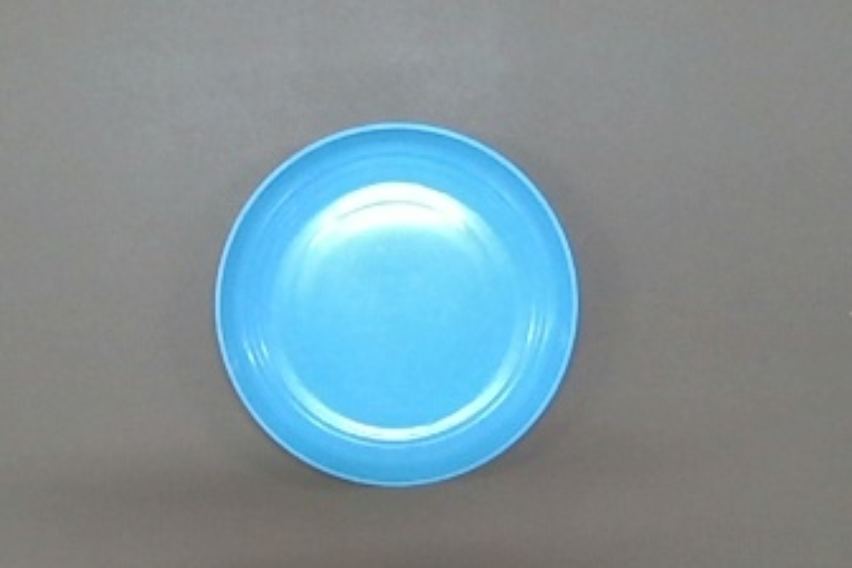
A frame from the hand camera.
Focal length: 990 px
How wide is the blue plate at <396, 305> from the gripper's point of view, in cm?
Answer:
The blue plate at <396, 305>: about 19.8 centimeters.
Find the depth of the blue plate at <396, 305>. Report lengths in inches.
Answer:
Depth: 21.8 inches.
